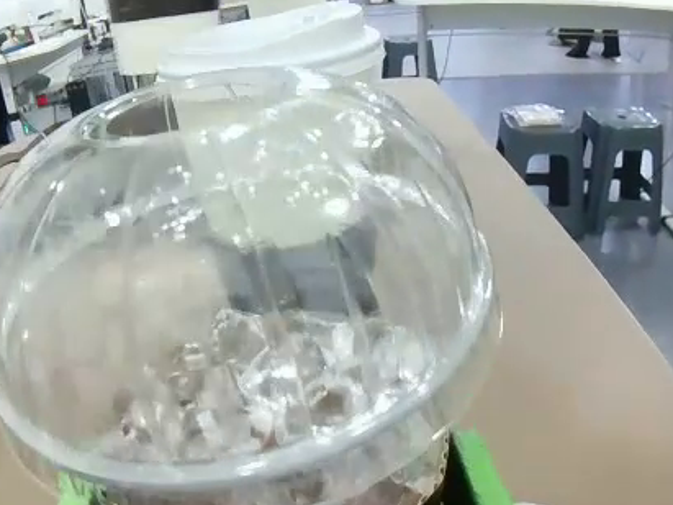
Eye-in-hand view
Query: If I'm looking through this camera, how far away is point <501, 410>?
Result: 26.0 cm.
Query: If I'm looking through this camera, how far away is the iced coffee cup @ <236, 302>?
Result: 8.1 cm.
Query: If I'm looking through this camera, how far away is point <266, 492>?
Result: 7.3 cm.
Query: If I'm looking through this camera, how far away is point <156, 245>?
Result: 8.3 cm.
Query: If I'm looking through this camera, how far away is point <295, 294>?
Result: 8.2 cm.
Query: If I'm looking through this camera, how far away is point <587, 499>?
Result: 21.1 cm.
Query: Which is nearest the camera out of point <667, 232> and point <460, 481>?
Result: Point <460, 481>.
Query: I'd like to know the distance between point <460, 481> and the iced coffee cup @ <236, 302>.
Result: 6.6 cm.
